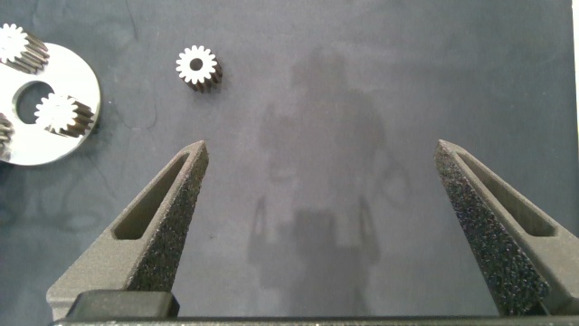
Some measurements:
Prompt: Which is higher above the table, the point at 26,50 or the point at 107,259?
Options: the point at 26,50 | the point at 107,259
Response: the point at 107,259

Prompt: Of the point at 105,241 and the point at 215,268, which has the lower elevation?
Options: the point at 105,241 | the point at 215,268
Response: the point at 215,268

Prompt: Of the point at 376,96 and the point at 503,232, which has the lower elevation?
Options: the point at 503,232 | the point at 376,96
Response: the point at 376,96

